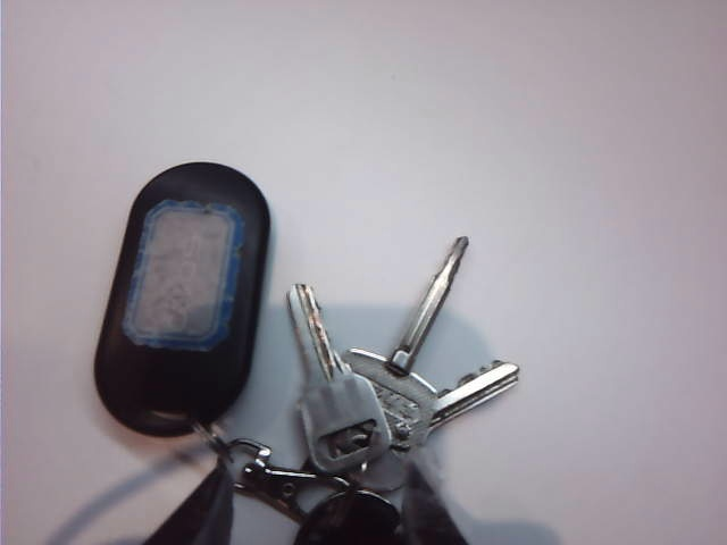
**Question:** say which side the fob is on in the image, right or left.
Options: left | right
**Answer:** left

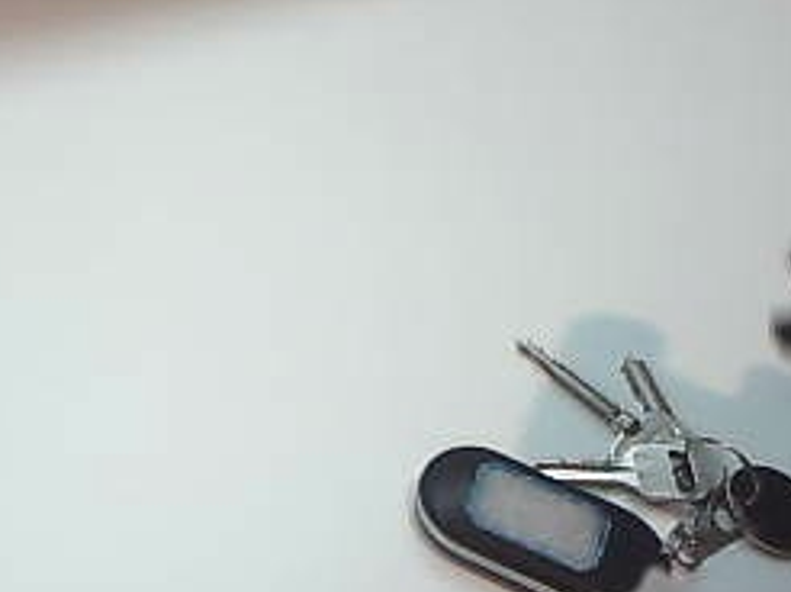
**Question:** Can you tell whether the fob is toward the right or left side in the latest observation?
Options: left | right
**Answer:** right

